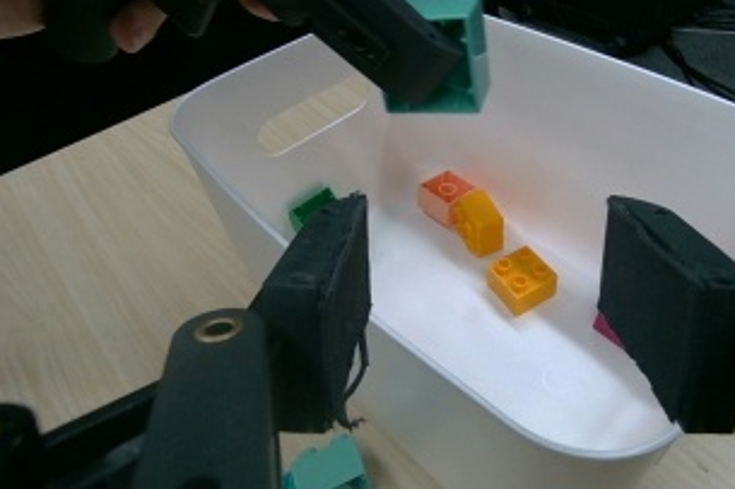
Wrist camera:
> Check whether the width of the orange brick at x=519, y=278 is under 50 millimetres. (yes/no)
Yes.
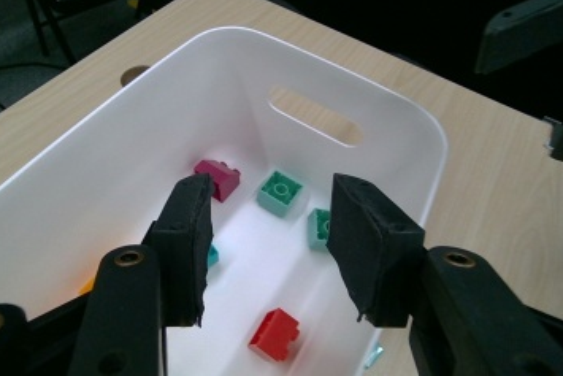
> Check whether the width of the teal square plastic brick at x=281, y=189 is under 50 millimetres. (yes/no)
Yes.
